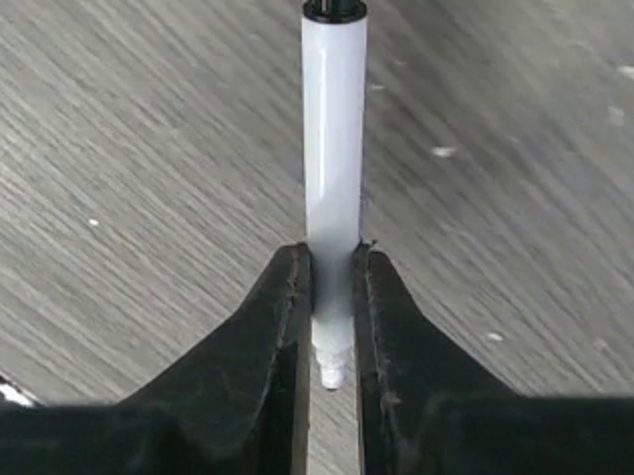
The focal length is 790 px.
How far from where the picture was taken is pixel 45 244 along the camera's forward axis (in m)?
0.181

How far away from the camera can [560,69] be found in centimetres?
14.2

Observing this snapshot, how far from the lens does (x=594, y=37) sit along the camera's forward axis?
13.7cm

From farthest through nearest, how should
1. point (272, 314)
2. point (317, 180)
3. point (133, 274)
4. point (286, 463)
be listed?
point (133, 274) > point (317, 180) > point (272, 314) > point (286, 463)

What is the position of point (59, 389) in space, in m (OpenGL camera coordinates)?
(-0.066, -0.038, -0.208)

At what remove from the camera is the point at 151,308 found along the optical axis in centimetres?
18.8

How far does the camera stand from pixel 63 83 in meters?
0.156

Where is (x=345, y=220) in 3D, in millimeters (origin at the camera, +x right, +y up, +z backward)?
(5, 3, -136)

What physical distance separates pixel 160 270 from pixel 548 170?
0.088 m

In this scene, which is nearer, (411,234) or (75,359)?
(411,234)

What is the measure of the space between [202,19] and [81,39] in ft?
0.080

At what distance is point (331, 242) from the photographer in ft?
0.454

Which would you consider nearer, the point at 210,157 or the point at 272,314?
the point at 272,314

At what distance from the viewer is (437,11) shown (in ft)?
0.453

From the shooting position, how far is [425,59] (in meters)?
0.144

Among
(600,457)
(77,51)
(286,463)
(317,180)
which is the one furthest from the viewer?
(77,51)

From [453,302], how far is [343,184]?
58 millimetres

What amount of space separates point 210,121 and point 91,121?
2.5 cm

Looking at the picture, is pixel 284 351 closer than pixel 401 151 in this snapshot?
Yes

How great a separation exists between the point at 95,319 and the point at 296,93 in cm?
7.9

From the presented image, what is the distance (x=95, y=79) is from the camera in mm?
154

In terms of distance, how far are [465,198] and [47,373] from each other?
11.6 cm

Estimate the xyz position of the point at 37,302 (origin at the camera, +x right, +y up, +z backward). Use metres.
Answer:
(-0.066, -0.015, -0.191)
